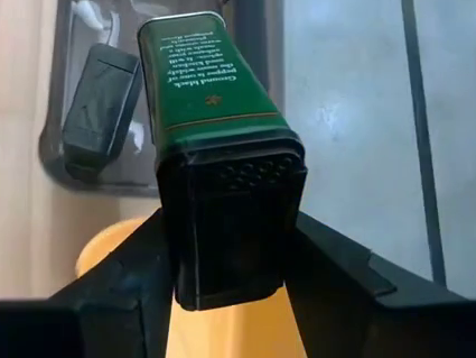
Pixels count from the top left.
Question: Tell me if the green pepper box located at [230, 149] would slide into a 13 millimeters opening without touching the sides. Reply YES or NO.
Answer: NO

